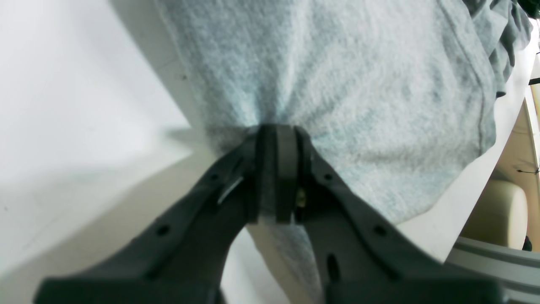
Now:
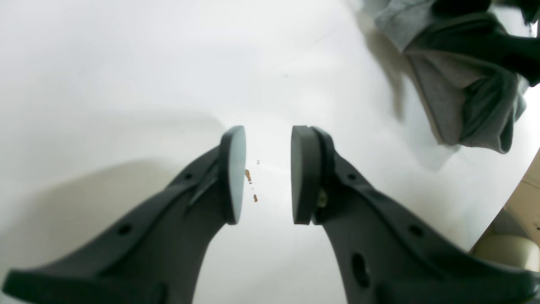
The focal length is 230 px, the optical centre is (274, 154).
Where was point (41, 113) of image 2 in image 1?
out of view
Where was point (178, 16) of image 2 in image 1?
out of view
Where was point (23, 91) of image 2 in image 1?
out of view
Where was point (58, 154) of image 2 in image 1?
out of view
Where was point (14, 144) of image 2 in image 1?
out of view
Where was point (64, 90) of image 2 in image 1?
out of view
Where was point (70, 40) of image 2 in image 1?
out of view
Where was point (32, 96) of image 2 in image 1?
out of view
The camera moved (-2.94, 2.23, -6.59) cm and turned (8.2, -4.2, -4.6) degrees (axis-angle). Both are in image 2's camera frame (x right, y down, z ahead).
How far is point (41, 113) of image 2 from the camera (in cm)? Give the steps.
In image 1: out of view, so can't triangulate
Estimated depth ≈ 10.7 cm
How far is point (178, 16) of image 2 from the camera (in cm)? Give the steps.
In image 1: out of view, so can't triangulate
Estimated depth ≈ 13.6 cm
